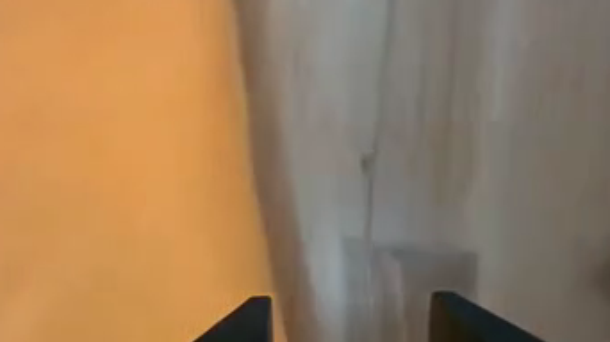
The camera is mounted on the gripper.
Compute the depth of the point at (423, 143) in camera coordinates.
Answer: Roughly 17.7 cm.
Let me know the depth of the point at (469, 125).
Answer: Roughly 17.4 cm.
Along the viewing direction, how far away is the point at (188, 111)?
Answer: 18.7 cm, roughly.
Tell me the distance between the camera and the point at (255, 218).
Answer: The depth is 18.1 cm.
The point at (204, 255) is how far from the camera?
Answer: Its depth is about 17.8 cm.
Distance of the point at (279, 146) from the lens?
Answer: Its depth is about 18.9 cm.
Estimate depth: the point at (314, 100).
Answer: 18.9 cm from the camera.
